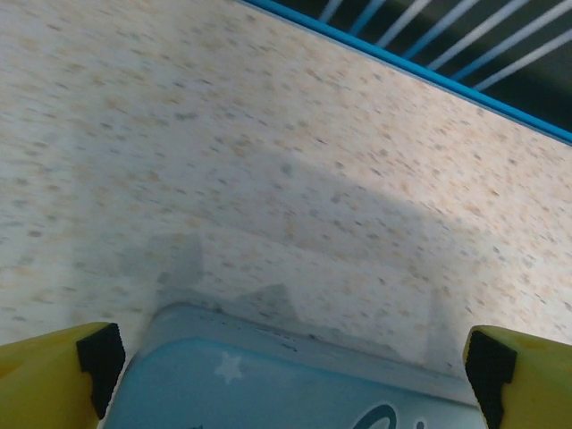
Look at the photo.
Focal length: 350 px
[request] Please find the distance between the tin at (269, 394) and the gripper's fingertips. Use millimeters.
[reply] 28mm
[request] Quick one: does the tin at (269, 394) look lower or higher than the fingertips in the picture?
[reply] lower
